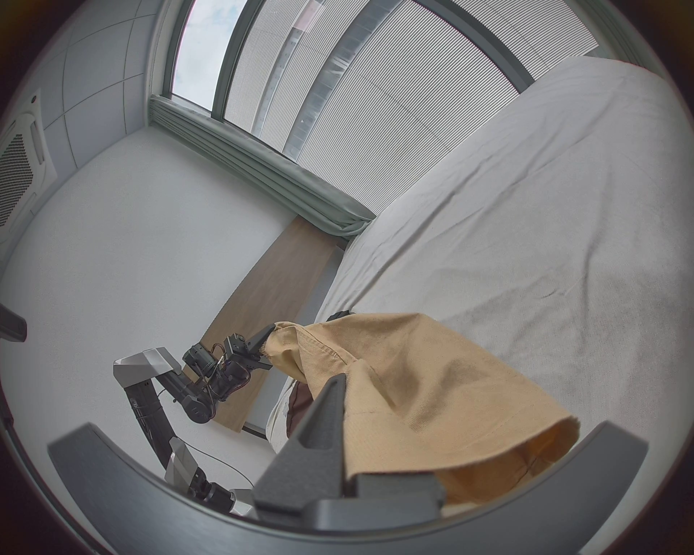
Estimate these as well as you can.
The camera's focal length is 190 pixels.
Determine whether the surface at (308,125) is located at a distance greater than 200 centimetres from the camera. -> No
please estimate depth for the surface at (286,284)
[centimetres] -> 114.7 centimetres, roughly.
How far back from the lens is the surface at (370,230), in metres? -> The depth is 1.211 metres.
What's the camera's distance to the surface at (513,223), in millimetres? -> Roughly 291 millimetres from the viewpoint.
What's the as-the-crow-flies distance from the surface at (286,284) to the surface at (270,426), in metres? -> 0.796 metres
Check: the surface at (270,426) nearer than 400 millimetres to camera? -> No
